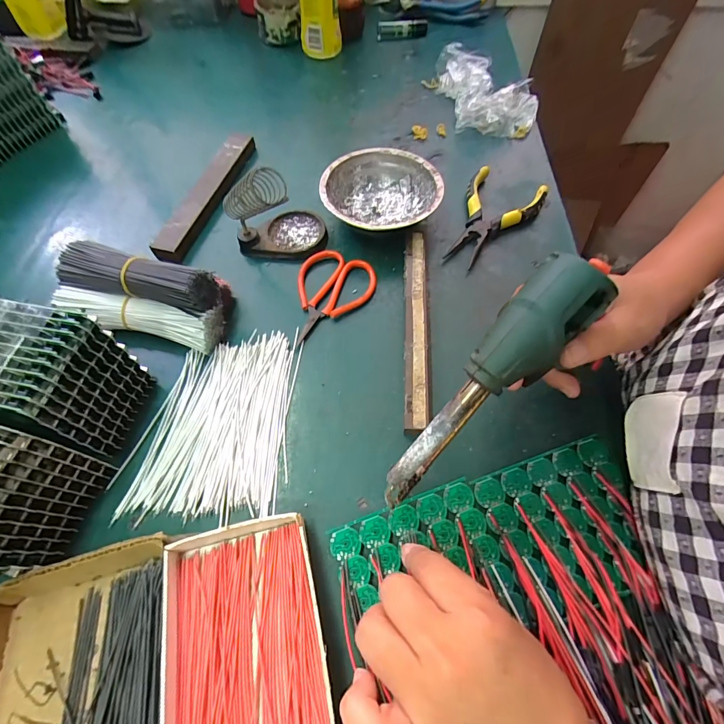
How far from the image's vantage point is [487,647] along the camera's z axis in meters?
0.170

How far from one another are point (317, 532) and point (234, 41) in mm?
738

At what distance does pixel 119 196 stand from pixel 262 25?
0.361 m

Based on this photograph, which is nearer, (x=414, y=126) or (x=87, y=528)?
(x=87, y=528)

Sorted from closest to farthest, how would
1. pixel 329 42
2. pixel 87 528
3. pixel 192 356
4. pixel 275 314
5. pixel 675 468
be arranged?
pixel 675 468, pixel 87 528, pixel 192 356, pixel 275 314, pixel 329 42

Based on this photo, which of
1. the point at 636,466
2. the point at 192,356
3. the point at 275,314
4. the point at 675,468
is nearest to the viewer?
the point at 675,468

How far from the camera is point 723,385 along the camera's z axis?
0.195 meters

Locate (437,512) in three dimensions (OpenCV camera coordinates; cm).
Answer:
(5.4, 10.9, 27.1)

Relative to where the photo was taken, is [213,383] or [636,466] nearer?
[636,466]

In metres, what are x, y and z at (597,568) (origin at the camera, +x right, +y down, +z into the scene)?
(0.156, 0.137, 0.247)

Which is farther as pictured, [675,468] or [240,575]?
[240,575]

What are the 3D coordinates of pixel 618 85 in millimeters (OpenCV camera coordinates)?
(483, -521, 704)

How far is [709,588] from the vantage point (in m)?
0.183

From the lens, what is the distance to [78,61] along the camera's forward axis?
572 millimetres

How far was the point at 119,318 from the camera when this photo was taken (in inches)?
13.39

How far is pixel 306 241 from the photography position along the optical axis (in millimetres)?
409

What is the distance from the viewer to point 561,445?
29.8cm

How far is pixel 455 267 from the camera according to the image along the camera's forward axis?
15.53 inches

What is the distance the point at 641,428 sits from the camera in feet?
0.769

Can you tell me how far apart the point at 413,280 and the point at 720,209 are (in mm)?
238

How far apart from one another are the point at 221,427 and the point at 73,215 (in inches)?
13.22

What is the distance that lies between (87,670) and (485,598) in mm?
246

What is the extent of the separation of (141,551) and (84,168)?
51.0 centimetres
